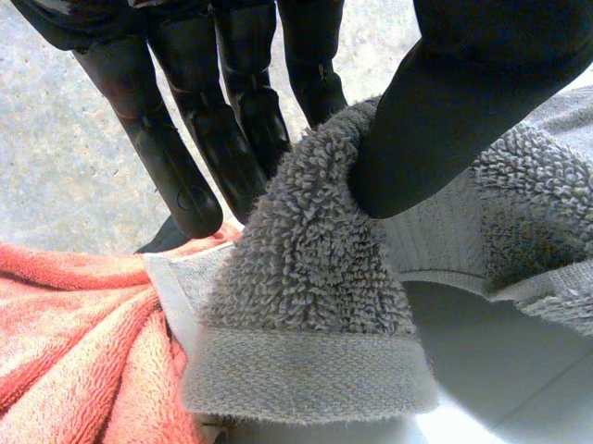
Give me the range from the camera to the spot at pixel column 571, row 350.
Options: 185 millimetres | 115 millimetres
185 millimetres

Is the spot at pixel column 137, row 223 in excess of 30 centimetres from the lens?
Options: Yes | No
Yes

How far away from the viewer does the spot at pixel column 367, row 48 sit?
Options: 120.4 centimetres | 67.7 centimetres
67.7 centimetres

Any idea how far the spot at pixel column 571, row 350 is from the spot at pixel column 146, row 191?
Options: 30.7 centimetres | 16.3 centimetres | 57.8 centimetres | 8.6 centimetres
57.8 centimetres

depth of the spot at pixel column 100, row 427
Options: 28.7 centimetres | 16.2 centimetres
16.2 centimetres

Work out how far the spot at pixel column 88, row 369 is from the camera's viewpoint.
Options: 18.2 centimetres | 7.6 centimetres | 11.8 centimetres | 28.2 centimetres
18.2 centimetres

